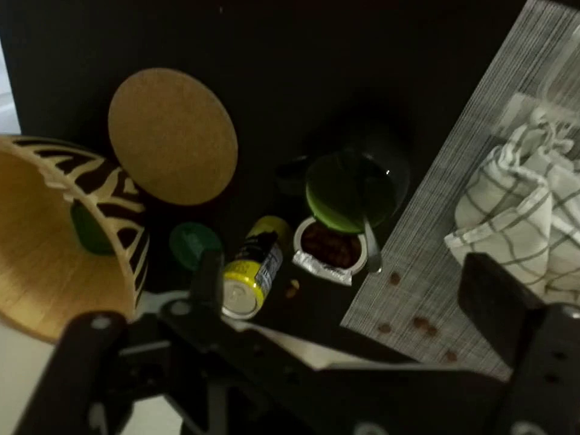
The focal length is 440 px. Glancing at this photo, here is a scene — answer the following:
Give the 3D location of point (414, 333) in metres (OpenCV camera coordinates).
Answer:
(0.170, 0.159, 0.621)

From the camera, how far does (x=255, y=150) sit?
0.56 m

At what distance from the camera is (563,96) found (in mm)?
445

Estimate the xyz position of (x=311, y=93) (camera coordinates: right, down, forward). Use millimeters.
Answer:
(24, -140, 505)

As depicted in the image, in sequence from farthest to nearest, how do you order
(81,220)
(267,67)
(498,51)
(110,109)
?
(81,220) > (110,109) > (267,67) > (498,51)

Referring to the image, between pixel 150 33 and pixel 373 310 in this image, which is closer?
pixel 150 33

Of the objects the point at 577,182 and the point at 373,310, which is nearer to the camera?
the point at 577,182

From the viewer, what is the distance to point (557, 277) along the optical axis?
50.3 cm

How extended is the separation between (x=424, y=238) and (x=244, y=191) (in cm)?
23.4

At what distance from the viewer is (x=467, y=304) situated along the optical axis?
16.1 cm

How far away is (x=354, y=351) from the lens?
66.8cm

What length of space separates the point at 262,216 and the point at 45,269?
34.7cm

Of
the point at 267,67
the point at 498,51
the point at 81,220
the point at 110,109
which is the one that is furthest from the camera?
the point at 81,220

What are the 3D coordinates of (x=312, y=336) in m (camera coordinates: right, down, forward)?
(0.033, 0.181, 0.677)

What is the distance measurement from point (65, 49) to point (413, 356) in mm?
632

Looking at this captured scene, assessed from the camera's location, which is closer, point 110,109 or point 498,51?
point 498,51

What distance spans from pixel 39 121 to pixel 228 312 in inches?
16.32

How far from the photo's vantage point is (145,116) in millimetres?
568

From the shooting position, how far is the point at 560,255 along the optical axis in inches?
19.05

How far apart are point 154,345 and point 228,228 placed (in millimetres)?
520

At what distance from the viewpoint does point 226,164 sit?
56.9 cm

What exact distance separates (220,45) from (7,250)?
430 mm

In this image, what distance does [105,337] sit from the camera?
0.324 feet
